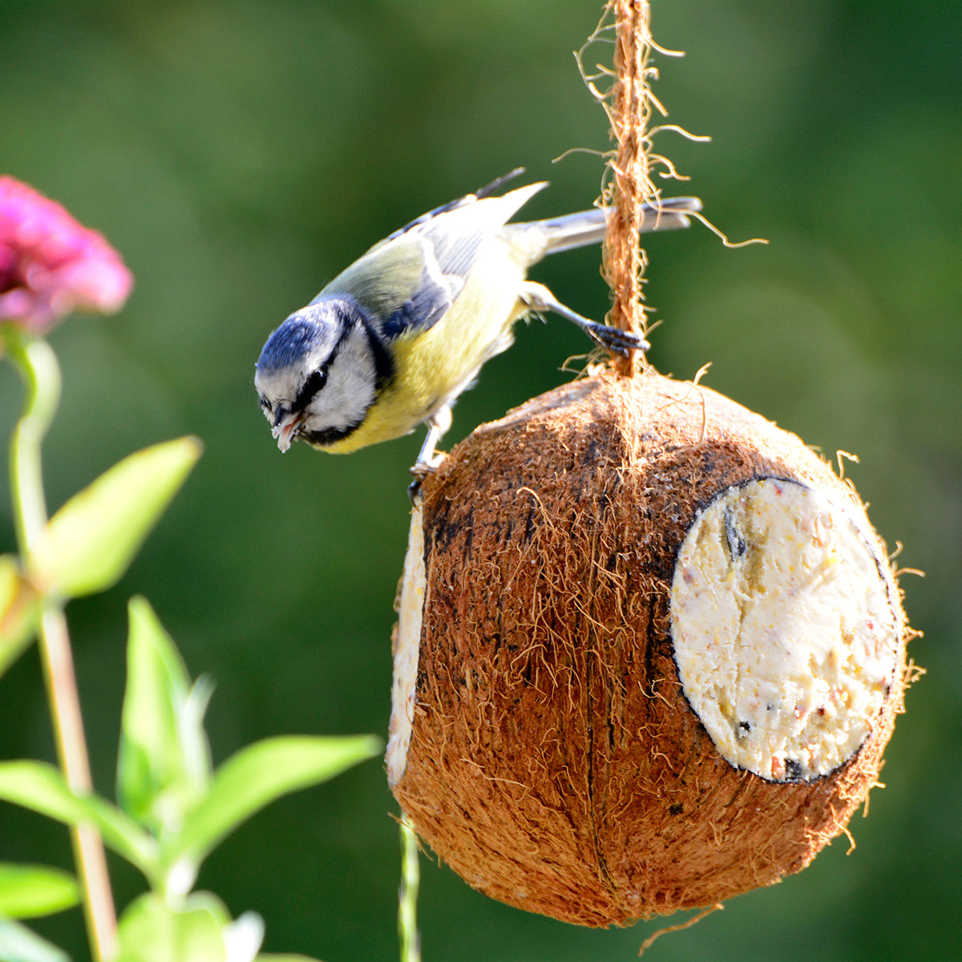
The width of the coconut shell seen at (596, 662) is 113 mm.
